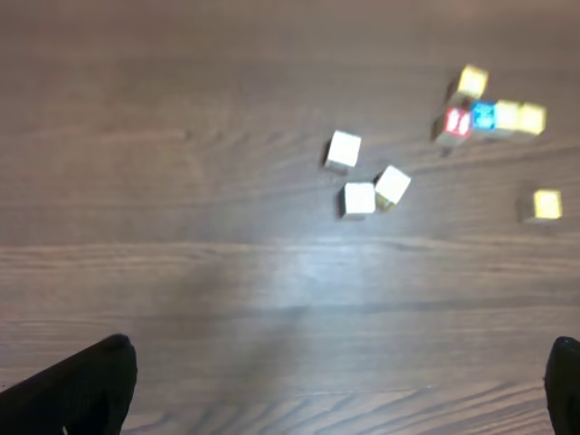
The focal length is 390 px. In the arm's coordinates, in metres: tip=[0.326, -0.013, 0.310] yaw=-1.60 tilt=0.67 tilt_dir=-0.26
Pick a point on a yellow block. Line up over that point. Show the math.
Yellow block: pixel (546, 197)
Where the gripper would land: (278, 309)
Error right in the picture ≈ 0.298 m
Error up in the picture ≈ 0.127 m
Picture right, in the arm's axes = (cos(yaw), sin(yaw)) = (cos(-1.60), sin(-1.60)) = (-0.029, -1.000)
Picture up, in the arm's axes = (-sin(yaw), cos(yaw)) = (1.000, -0.029)
Move = error right · picture right + error up · picture up = 0.298 · (-0.029, -1.000) + 0.127 · (1.000, -0.029) = (0.118, -0.302) m
Goal = tip + move = (0.326, -0.013) + (0.118, -0.302) = (0.444, -0.315) m
Distance to move = √(0.118² + (-0.302)²) = 0.324 m
Lined up before moving (within 0.02 m)? 0.324 ≥ 0.02, so no
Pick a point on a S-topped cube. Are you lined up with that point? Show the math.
S-topped cube: pixel (394, 180)
Where the gripper would land: (278, 309)
Error right in the picture ≈ 0.117 m
Error up in the picture ≈ 0.135 m
Picture right, in the arm's axes = (cos(yaw), sin(yaw)) = (cos(-1.60), sin(-1.60)) = (-0.029, -1.000)
Picture up, in the arm's axes = (-sin(yaw), cos(yaw)) = (1.000, -0.029)
Move = error right · picture right + error up · picture up = 0.117 · (-0.029, -1.000) + 0.135 · (1.000, -0.029) = (0.132, -0.121) m
Goal = tip + move = (0.326, -0.013) + (0.132, -0.121) = (0.458, -0.134) m
Distance to move = √(0.132² + (-0.121)²) = 0.179 m
Lined up (within 0.02 m)? 0.179 ≥ 0.02, so no
